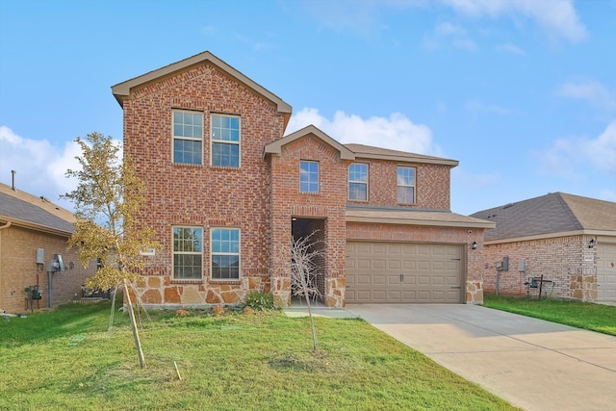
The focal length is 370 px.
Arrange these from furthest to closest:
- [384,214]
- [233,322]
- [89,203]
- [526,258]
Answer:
[526,258]
[384,214]
[233,322]
[89,203]

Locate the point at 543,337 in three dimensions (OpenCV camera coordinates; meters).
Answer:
(5.52, 3.09, 8.63)

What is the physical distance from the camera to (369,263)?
13000 mm

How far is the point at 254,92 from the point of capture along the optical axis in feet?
39.1

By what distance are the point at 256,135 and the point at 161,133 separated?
289 centimetres

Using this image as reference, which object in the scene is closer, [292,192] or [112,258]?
[112,258]

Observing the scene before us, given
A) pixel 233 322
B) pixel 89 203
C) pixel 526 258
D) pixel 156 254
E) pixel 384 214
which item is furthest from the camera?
pixel 526 258

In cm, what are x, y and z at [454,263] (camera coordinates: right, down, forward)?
(546, 215, 1369)

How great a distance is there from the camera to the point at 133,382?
5246 mm

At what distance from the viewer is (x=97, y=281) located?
229 inches

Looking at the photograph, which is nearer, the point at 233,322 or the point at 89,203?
the point at 89,203

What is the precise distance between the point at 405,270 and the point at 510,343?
5.37 m

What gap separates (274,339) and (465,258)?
8997 mm

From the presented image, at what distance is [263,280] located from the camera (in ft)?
38.0

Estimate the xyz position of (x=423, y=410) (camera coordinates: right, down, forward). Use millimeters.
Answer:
(1405, 2504, 4496)

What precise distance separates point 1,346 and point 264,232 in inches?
264

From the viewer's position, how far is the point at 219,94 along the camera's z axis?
11727mm

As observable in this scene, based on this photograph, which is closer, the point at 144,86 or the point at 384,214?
the point at 144,86

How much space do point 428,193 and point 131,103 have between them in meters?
11.9

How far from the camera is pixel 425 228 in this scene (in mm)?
13328

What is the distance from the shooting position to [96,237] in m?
5.76

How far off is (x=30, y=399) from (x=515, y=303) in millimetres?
15522

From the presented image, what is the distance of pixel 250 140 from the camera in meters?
11.8
